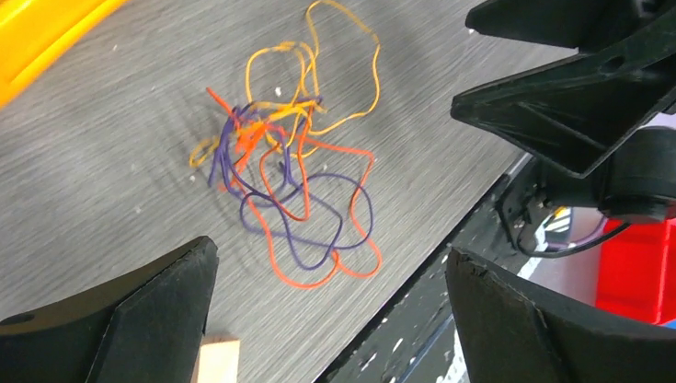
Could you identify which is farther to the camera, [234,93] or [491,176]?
[491,176]

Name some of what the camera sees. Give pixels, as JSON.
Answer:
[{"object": "cables", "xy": [293, 184]}]

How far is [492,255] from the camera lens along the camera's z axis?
420mm

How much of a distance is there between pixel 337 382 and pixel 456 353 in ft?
0.478

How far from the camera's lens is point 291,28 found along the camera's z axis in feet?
0.887

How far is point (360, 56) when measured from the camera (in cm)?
30.6

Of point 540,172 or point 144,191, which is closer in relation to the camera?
point 144,191

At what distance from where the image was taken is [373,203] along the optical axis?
1.050 ft

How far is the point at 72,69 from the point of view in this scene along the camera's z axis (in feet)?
0.647

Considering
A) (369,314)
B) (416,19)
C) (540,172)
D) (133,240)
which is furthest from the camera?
(540,172)

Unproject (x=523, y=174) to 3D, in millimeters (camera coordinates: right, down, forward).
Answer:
(207, -19, 441)

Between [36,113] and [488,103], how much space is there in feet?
0.743

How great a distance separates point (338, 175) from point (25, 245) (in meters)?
0.190

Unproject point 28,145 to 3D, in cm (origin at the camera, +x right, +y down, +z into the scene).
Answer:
(-14.7, -2.2, 18.7)

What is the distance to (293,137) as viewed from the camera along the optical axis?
274mm

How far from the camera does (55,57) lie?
16.9cm

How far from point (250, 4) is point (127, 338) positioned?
22.6cm

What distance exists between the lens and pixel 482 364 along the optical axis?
0.353 feet
